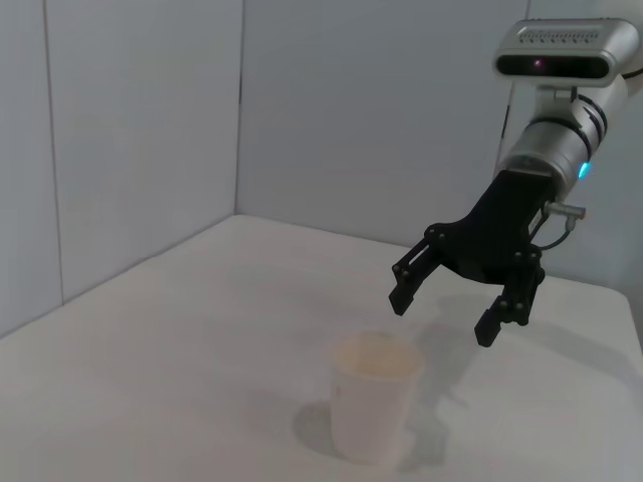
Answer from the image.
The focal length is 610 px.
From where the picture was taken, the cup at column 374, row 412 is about 17.4 inches away.
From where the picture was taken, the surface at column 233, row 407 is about 20.1 inches away.
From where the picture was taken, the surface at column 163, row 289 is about 28.1 inches away.
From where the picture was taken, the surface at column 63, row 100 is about 23.7 inches away.
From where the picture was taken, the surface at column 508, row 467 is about 18.7 inches away.
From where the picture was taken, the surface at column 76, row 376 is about 21.0 inches away.
